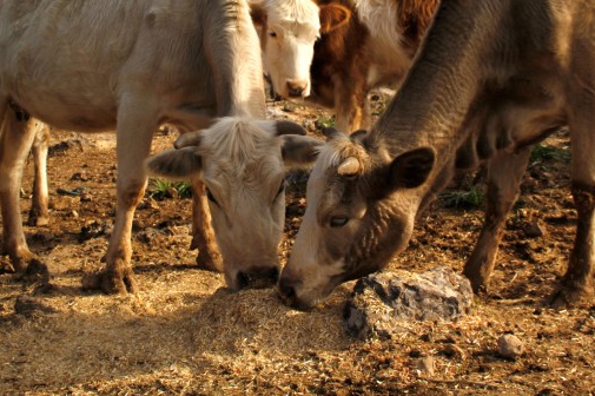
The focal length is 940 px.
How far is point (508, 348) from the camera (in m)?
4.84
